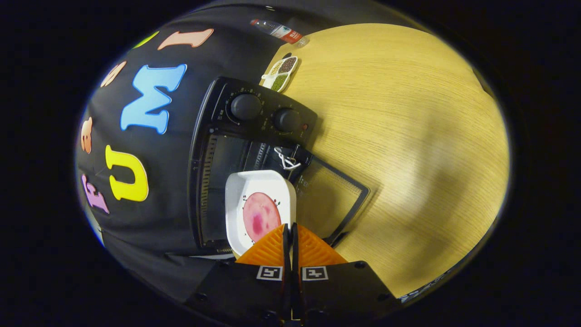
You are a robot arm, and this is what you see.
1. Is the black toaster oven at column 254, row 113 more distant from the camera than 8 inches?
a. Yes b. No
b.
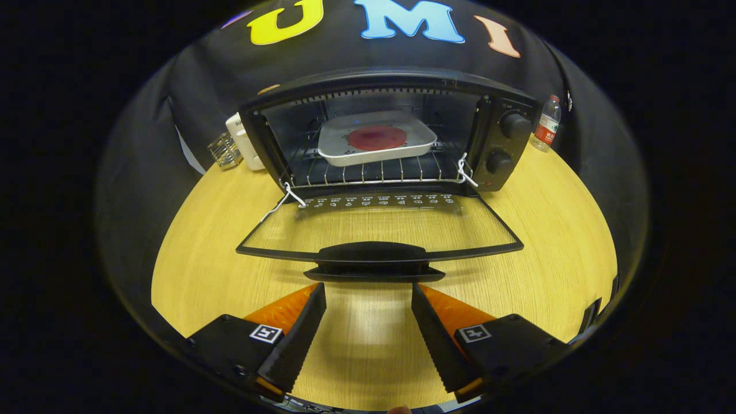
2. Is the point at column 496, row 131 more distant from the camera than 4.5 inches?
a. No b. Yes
b.
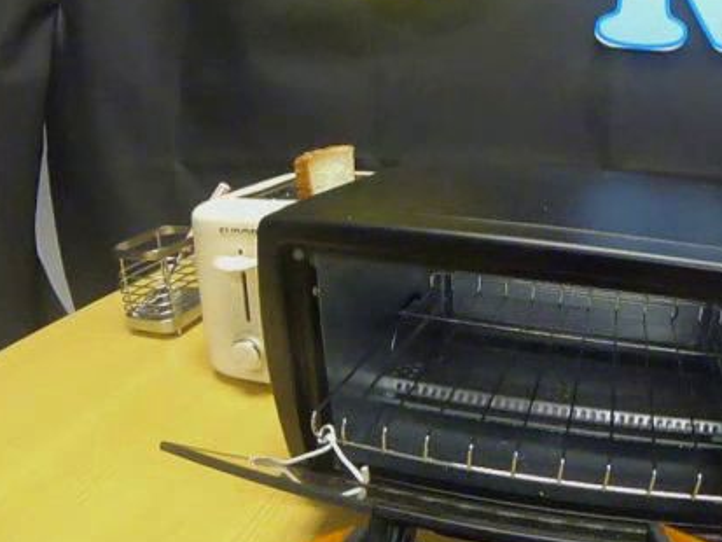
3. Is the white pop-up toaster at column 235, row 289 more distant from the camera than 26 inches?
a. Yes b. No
b.
